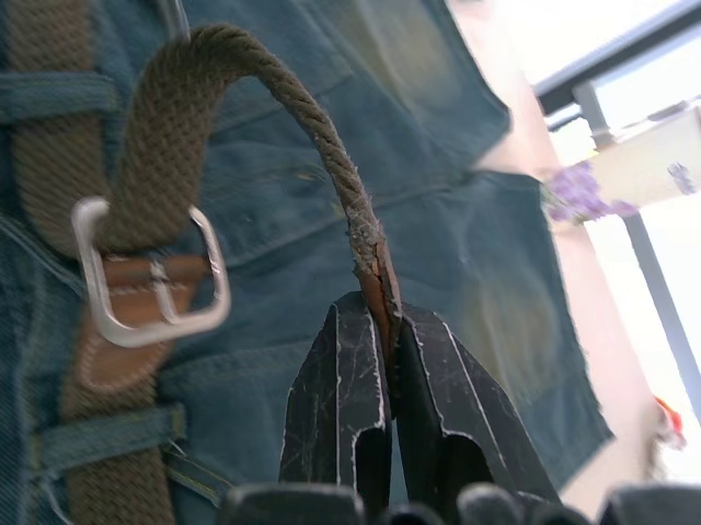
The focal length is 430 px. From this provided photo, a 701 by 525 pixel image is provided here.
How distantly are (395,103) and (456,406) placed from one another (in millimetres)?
305

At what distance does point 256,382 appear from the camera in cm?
20.0

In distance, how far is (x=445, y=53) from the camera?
1.375ft

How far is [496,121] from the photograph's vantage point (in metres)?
0.44

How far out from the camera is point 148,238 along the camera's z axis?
12.8 centimetres

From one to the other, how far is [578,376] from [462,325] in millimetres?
179

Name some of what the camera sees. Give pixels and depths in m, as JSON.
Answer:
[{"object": "buckle", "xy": [148, 280], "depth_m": 0.136}, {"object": "braided belt", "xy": [297, 98], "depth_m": 0.083}]

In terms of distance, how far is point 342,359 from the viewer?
0.07 metres

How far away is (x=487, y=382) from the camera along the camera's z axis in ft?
0.23

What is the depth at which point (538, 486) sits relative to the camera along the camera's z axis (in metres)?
0.06

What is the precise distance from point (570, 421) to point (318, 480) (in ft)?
1.30

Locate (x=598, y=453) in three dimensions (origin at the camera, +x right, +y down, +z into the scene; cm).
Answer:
(23.3, 18.4, 40.0)

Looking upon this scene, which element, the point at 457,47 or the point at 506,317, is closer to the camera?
the point at 506,317

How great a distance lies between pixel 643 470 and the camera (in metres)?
0.45

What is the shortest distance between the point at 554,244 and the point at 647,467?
0.26m

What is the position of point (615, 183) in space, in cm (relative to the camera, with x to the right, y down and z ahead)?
(23.4, -6.9, 37.8)

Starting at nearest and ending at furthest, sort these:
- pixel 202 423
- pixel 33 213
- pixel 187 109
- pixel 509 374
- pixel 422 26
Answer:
pixel 187 109 → pixel 33 213 → pixel 202 423 → pixel 509 374 → pixel 422 26
